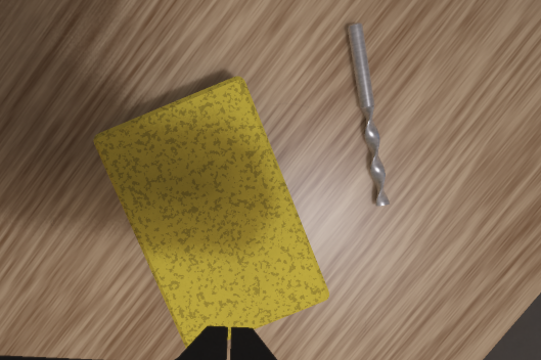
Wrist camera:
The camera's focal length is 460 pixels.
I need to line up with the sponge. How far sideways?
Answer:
left: 0.9 cm
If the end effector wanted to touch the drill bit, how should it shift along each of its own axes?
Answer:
right: 6.6 cm; up: 7.2 cm; forward: 10.0 cm
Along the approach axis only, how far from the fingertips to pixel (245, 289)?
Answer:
about 7.9 cm
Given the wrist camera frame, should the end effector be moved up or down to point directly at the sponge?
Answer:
up
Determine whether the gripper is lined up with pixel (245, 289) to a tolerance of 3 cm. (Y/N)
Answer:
Y
